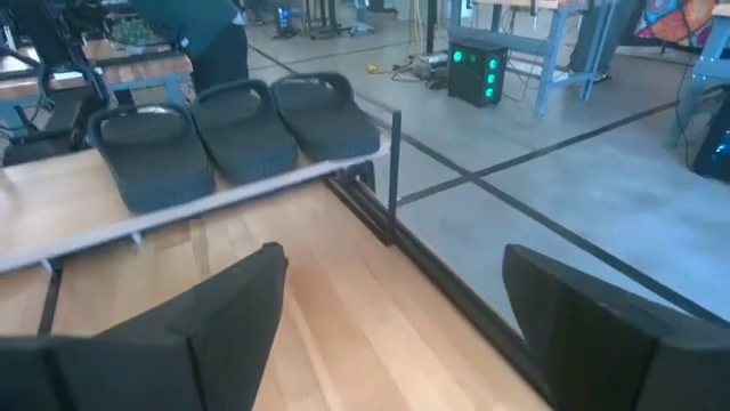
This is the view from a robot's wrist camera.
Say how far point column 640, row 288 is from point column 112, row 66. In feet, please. 7.7
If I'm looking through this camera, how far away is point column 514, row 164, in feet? 7.6
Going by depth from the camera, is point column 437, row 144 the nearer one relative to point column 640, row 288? No
